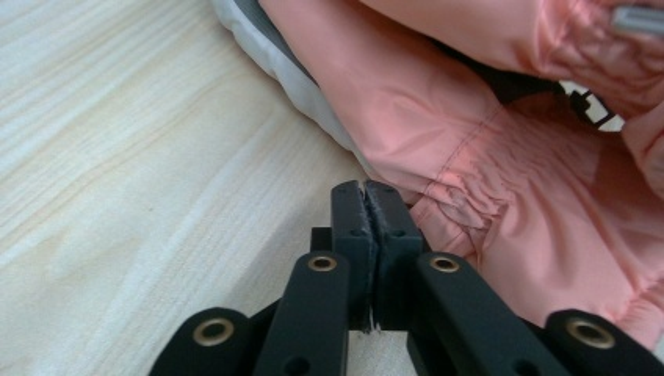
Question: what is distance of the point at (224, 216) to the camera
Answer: Depth: 122 mm.

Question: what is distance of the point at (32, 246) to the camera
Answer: Depth: 109 mm.

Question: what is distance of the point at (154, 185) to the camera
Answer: Depth: 124 mm.

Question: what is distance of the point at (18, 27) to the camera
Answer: Depth: 148 mm.

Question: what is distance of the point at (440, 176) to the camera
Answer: Depth: 99 mm.

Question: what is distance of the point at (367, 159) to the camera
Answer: Depth: 102 mm.

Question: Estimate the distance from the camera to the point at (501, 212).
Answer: 105 mm, roughly.

